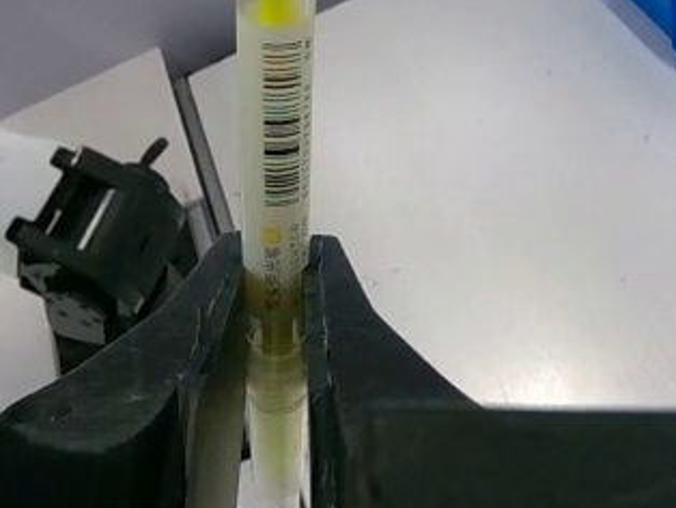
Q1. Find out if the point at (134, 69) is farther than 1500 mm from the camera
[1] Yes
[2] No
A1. 2

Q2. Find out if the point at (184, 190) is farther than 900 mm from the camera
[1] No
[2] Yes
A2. 1

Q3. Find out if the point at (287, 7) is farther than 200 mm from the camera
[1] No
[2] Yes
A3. 1

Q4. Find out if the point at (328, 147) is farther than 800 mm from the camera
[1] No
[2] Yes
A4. 1

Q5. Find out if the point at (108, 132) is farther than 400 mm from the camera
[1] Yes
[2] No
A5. 1

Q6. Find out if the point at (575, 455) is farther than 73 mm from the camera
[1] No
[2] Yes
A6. 1

